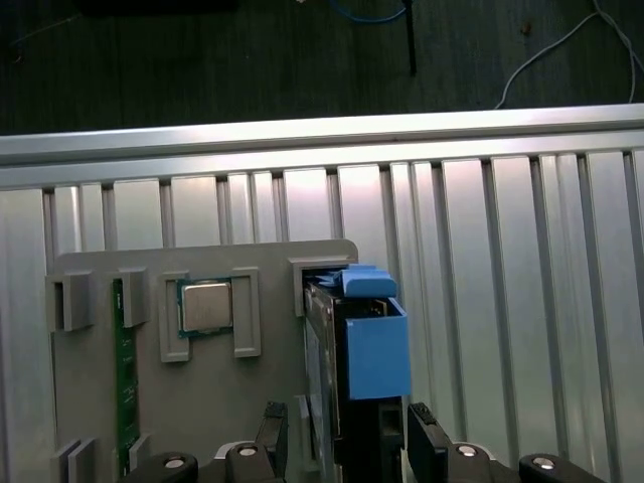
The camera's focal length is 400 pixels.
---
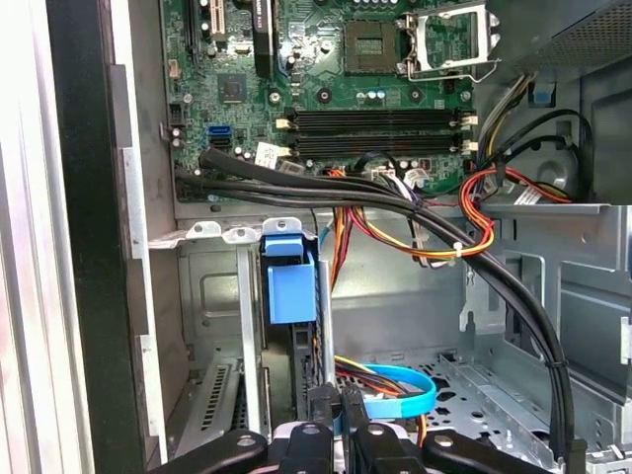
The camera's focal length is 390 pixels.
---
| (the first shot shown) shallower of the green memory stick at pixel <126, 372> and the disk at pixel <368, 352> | The disk |
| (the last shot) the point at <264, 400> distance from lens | 18.7 centimeters |
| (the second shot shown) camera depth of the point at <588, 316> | 22.4 centimeters |
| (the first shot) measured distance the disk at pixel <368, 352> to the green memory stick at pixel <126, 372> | 19.0 centimeters |
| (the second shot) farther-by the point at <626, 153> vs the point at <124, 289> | 15.0 centimeters |
